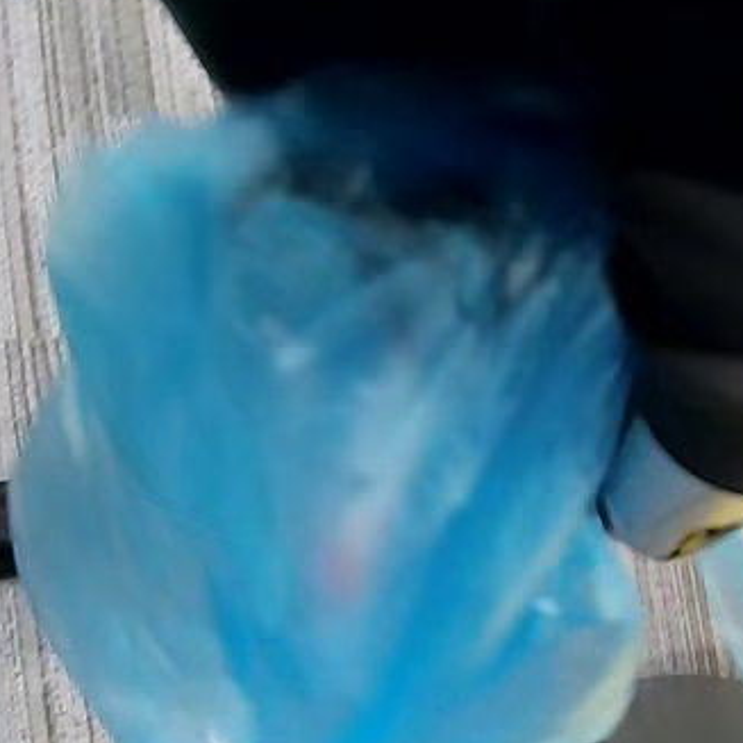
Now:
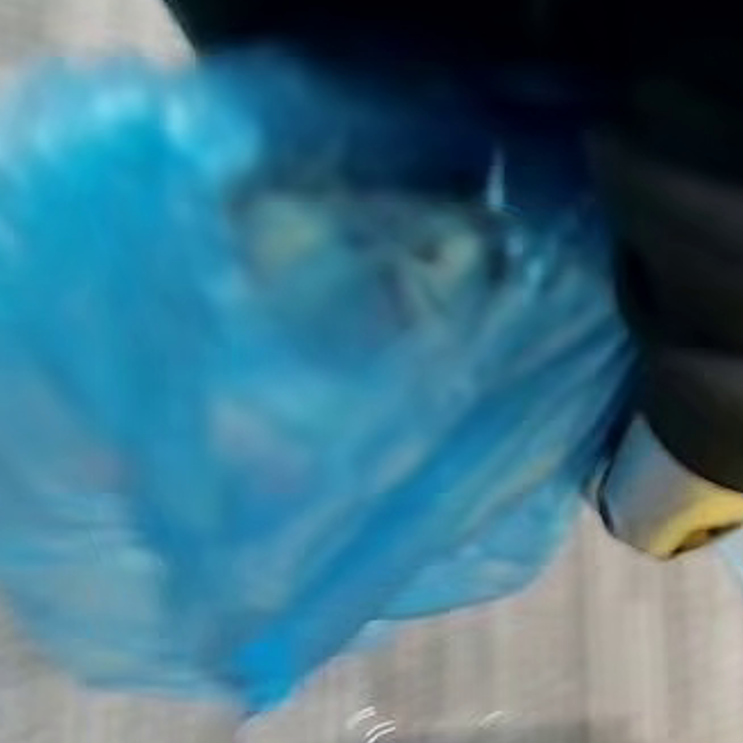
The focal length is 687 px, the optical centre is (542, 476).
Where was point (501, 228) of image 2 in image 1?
on the gripper
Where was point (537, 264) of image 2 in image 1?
moved
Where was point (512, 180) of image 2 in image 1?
on the gripper
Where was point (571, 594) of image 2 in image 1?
hidden
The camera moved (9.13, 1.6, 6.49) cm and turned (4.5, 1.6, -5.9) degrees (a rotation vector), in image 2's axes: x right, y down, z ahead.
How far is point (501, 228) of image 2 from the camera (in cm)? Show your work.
Same point in image 1: it moves with the camera, so can't triangulate
Depth ≈ 9.9 cm
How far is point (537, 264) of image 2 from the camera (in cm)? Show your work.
Same point in image 1: it moved, so can't triangulate
Depth ≈ 9.8 cm
